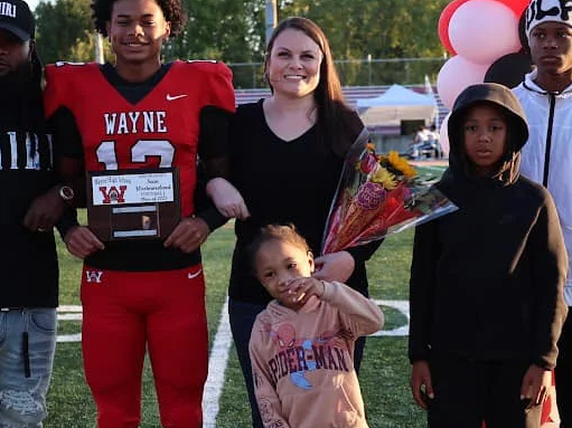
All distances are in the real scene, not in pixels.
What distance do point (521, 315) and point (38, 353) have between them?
5.02 ft

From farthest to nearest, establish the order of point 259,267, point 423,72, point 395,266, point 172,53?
point 172,53, point 423,72, point 395,266, point 259,267

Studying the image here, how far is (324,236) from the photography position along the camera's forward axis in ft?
11.7

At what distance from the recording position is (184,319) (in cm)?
352

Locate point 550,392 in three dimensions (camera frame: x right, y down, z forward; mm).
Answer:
(837, 571, 3670)

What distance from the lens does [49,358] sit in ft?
11.9

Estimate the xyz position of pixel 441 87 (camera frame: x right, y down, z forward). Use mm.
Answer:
(608, -499, 4433)

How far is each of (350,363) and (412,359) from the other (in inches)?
12.3

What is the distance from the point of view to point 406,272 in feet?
34.7

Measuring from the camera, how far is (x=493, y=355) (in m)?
3.49

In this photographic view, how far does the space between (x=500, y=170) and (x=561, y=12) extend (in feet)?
1.97

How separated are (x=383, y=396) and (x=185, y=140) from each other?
9.93 ft

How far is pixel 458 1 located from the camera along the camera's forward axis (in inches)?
188

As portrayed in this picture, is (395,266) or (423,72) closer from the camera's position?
(395,266)

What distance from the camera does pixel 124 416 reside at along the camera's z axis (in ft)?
11.7

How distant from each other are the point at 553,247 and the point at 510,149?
1.08 feet

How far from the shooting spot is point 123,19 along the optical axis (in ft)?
11.5

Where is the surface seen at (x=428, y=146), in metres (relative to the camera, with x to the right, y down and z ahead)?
(3.82, -1.83, 30.56)

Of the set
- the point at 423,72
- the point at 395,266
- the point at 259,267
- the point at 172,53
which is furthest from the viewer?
the point at 172,53

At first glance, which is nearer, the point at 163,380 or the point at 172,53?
the point at 163,380

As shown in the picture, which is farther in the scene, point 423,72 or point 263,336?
point 423,72

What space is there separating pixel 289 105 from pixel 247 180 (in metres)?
0.28

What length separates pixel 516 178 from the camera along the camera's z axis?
11.7 feet
